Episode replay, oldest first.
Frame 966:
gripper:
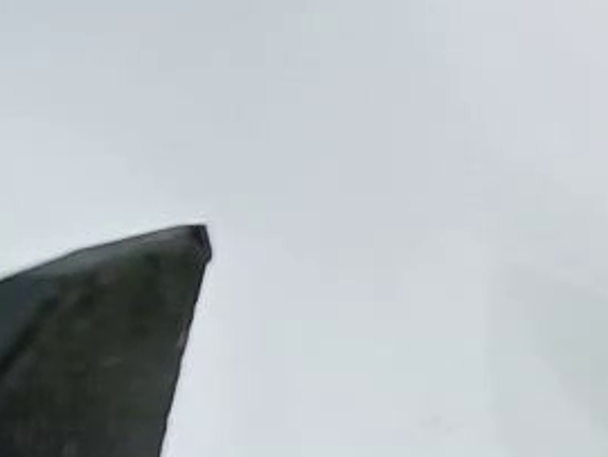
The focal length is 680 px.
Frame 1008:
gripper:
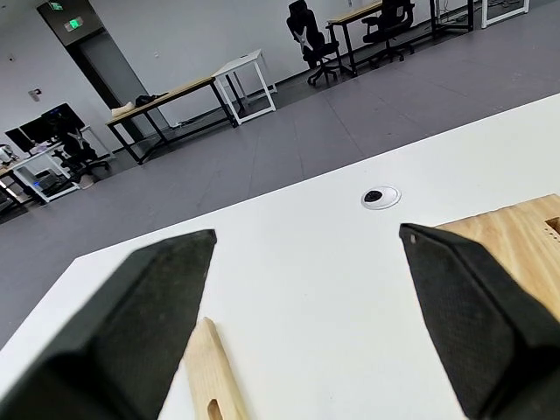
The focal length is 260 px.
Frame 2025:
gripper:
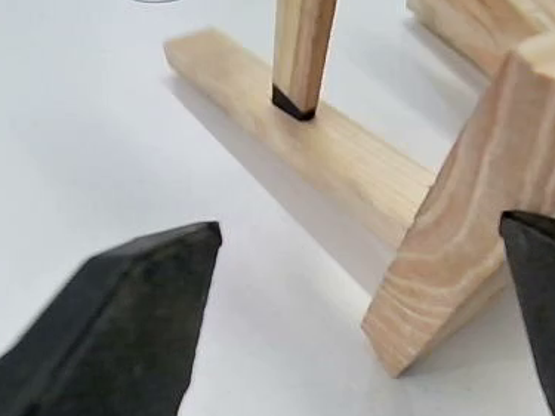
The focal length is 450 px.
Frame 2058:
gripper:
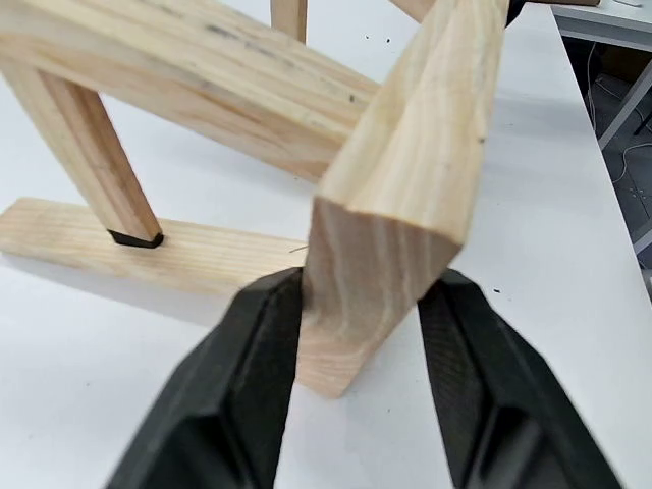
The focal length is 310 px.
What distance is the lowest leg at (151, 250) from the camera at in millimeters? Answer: 191mm
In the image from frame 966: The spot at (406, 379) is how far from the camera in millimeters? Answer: 140mm
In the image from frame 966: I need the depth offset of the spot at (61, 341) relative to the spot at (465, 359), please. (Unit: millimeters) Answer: -66mm
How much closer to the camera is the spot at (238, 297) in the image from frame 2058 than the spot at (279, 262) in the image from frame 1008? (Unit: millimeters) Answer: 306mm
